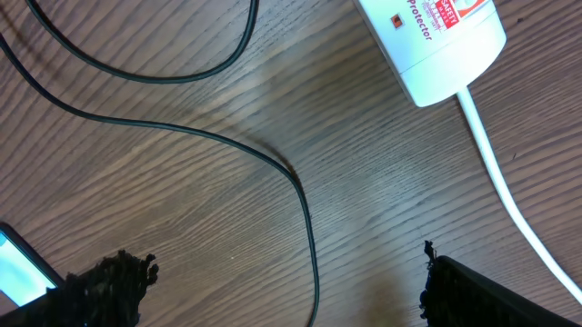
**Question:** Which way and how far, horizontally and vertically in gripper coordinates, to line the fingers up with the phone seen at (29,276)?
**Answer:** 28.8 cm left and 17.9 cm down

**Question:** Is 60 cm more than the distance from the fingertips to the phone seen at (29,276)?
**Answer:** yes

